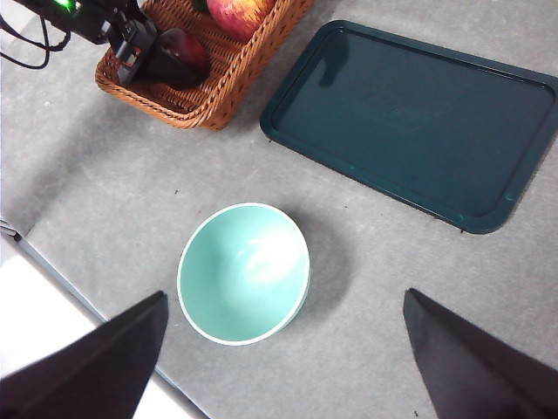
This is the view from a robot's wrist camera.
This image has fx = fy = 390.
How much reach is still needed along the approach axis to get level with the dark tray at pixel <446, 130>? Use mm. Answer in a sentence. Along the tool axis, the dark tray at pixel <446, 130> sits beyond the tool tip by 268 millimetres.
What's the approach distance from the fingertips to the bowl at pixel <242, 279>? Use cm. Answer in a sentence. The fingertips would draw even with the bowl at pixel <242, 279> after a forward move of 22.9 centimetres.
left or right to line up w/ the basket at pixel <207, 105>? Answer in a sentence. Measured against the claw, the basket at pixel <207, 105> lies left.
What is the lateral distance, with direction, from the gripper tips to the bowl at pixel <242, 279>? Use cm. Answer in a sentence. The arm's lateral step to align the jaws with the bowl at pixel <242, 279> is 4.3 centimetres to the left.
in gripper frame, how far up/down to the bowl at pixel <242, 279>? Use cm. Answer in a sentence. The gripper's vertical error to the bowl at pixel <242, 279>, expressed in its own frame, is 13.2 centimetres down.
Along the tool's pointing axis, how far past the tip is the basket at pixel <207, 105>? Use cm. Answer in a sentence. Looking down the gripper's axis, the fingertips are behind the basket at pixel <207, 105> by 30.6 centimetres.
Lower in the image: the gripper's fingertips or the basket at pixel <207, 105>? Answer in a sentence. In the image, the gripper's fingertips appear lower than the basket at pixel <207, 105>.
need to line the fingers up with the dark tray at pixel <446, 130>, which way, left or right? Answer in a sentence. The side of the gripper that the dark tray at pixel <446, 130> is on is the right.
